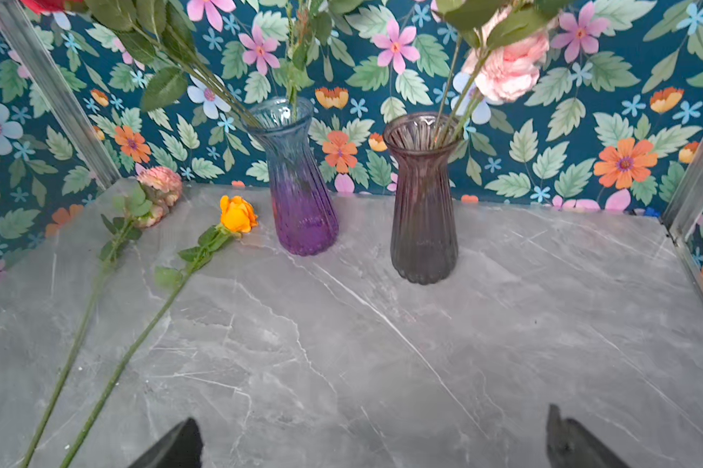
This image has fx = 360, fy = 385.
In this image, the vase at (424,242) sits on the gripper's right.
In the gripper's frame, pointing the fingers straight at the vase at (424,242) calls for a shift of 7.4 cm right and 15.3 cm down.
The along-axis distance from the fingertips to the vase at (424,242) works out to 37.9 cm.
